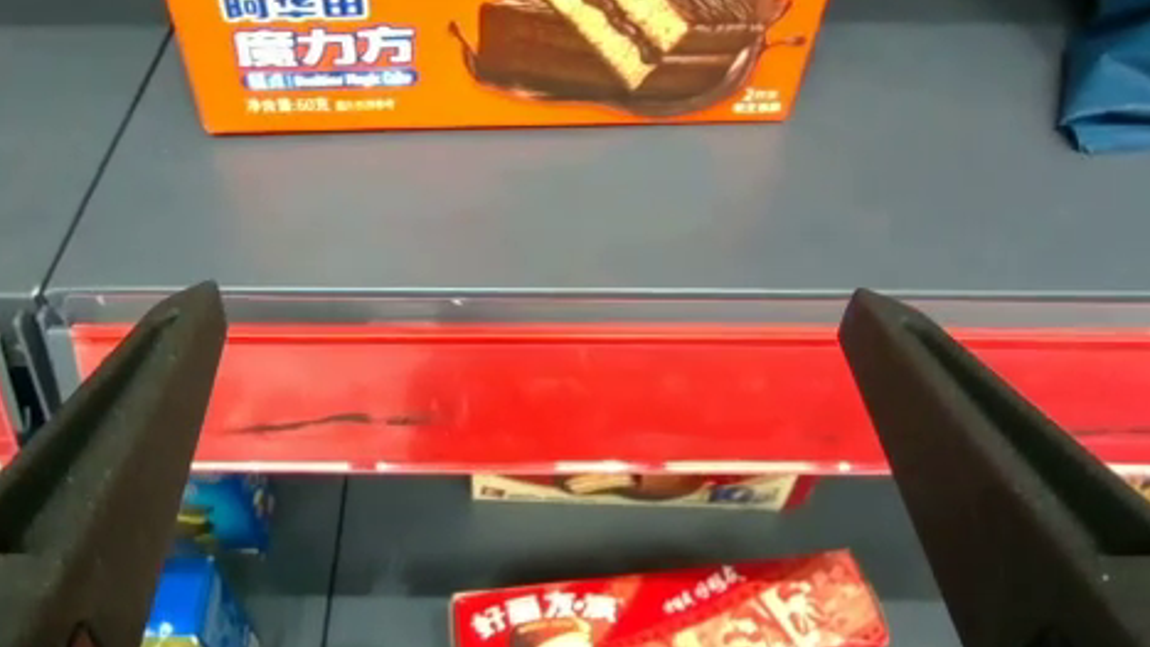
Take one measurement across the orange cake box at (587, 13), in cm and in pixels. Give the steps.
Actual size ≈ 17.3 cm
Edges: (173, 13), (821, 13)
Size in the image = 821 − 173 = 648 px
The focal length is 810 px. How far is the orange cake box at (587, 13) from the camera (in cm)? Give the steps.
Depth = focal length × actual size ÷ size in the image = 810 × 17.3 ÷ 648 = 21.6 cm
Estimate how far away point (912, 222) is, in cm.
21.6
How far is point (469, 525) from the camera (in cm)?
59.2
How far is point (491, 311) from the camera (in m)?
0.197
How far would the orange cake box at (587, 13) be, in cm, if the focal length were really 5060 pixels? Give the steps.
Depth = focal length × actual size ÷ size in the image = 5060 × 17.3 ÷ 648 = 135.1 cm
